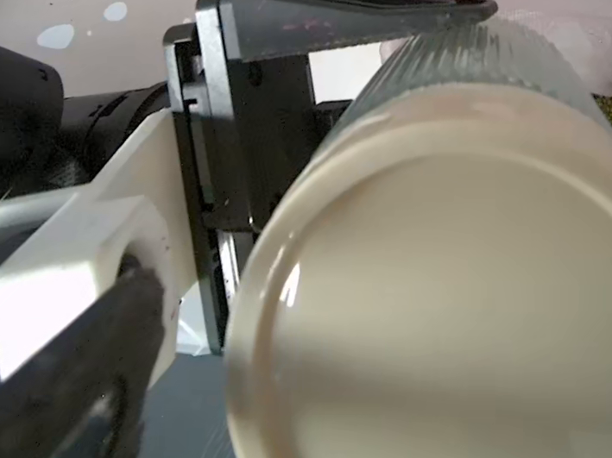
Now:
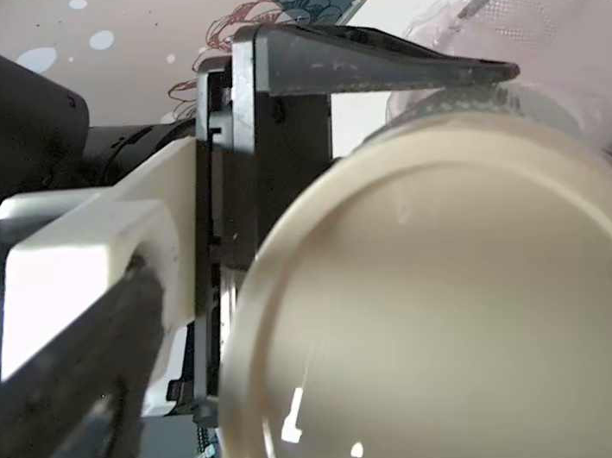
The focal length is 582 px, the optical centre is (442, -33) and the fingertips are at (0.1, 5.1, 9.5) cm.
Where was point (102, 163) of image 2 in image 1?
[80, 133]
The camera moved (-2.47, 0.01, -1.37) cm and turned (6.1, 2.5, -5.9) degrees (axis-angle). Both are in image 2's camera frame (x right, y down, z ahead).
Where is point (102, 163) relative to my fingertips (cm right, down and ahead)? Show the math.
Match in image 1: (80, 133)
Lens distortion: small
With the camera's turn undone = (80, 133) rotated by (-6.1, -2.5, 5.9) degrees = (11, 166)
Parallax in x = 11 − 102 = -91 px
Pixels from centre = 11 − 442 = -431 px
Depth = (focal length × move right − pixels from centre × move ahead) ÷ parallax = (582 × (-2.47) − (-431) × (-1.37)) ÷ (-91) = (-1437.54 − 590.47) ÷ (-91) = -2028.01 ÷ (-91) = 22.3 cm
Right of the camera ≈ -13.1 cm
Down from the camera ≈ 7.0 cm
Offset = (right, down, depth) − fingertips = (-13.1, 7.0, 22.3) − (0.1, 5.1, 9.5) = (-13.2, 1.9, 12.8) cm
If I closed now, would that point be between the fingertips? no
